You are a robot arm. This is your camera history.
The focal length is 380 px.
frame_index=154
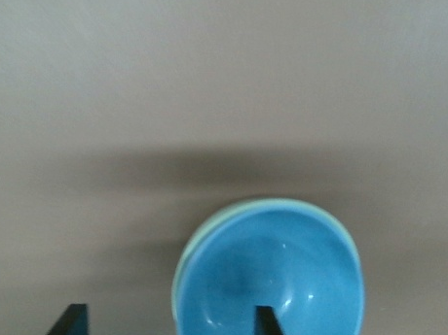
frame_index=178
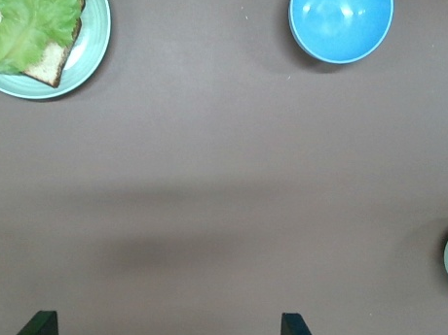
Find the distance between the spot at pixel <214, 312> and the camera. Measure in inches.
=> About 22.5 inches
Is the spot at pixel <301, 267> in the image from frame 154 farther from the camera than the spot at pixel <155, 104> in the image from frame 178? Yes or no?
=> No
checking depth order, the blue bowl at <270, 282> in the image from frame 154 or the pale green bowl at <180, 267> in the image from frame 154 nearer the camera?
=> The pale green bowl
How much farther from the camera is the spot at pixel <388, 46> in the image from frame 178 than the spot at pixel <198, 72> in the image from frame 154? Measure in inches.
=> 11.2 inches
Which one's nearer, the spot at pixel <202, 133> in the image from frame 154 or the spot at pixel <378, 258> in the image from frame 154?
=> The spot at pixel <202, 133> in the image from frame 154
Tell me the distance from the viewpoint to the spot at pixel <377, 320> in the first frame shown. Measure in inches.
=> About 13.9 inches
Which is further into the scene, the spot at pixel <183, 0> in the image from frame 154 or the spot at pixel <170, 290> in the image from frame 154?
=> The spot at pixel <170, 290> in the image from frame 154
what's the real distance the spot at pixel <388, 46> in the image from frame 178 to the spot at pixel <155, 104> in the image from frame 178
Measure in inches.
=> About 13.4 inches
